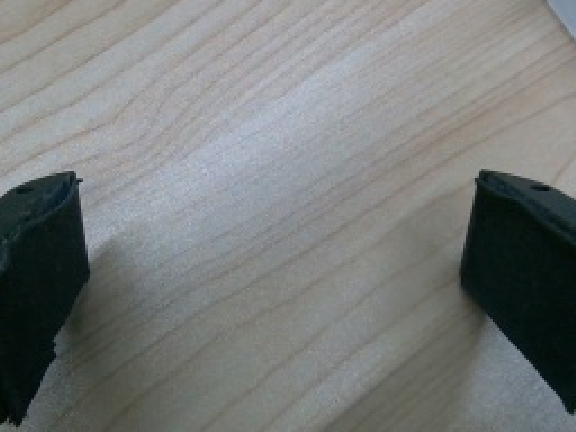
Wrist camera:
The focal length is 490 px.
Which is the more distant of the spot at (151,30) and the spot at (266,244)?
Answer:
The spot at (151,30)
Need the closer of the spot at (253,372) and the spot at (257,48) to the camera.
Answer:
The spot at (253,372)
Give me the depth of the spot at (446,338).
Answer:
Around 100 mm
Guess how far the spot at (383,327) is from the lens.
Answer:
Around 99 mm
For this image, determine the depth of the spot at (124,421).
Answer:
Around 87 mm
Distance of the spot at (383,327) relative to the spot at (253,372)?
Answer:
Around 27 mm
